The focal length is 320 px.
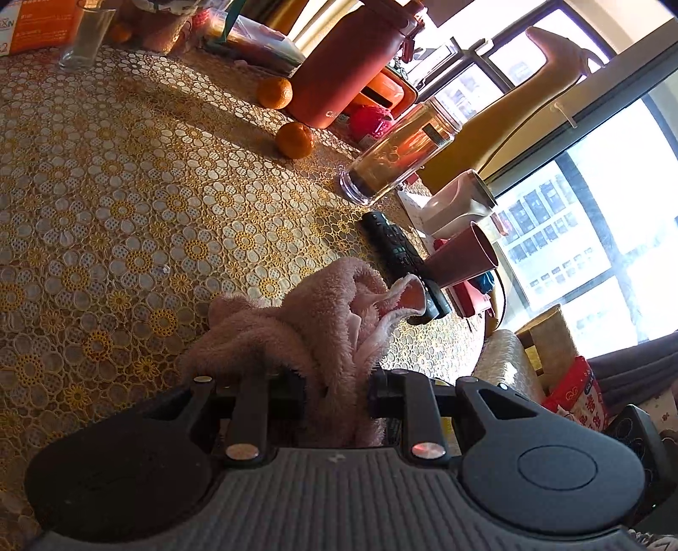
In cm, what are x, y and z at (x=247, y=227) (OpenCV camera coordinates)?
(-7.8, -4.9, 27.2)

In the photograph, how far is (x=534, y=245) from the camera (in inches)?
91.90

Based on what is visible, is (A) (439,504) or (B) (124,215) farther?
(B) (124,215)

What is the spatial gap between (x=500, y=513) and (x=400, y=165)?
39.1cm

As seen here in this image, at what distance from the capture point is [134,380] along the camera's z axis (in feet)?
0.497

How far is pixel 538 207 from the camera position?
2221 mm

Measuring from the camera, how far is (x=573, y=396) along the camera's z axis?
71.5cm

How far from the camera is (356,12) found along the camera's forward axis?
1.071 ft

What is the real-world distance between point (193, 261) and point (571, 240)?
2828mm

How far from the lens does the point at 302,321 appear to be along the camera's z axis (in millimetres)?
121

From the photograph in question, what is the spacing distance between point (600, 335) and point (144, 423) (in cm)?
311.5

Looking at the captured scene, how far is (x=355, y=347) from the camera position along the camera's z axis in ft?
0.387

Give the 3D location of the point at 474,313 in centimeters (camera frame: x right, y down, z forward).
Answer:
(23.6, 5.3, 49.7)

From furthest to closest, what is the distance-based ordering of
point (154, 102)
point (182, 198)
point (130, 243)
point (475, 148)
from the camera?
point (475, 148) > point (154, 102) > point (182, 198) > point (130, 243)

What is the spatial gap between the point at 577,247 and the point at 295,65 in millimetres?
2649

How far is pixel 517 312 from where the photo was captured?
240.4 cm

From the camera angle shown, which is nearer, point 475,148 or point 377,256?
point 377,256

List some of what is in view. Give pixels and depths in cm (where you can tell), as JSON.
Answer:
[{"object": "fluffy pink sock", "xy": [297, 322], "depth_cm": 12.3}, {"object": "red cup", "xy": [462, 259], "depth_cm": 41.8}, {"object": "lace-covered table", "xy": [127, 191]}]
